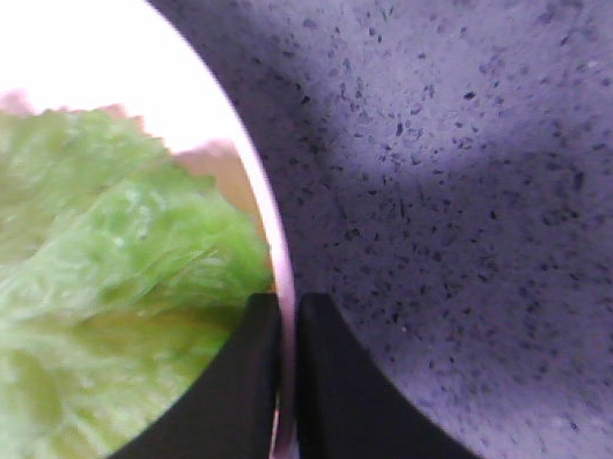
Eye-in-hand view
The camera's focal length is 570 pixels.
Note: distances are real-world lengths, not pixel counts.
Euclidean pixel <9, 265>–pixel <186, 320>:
5.3 cm
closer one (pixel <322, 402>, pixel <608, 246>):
Pixel <322, 402>
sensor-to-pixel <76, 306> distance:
15.3 cm
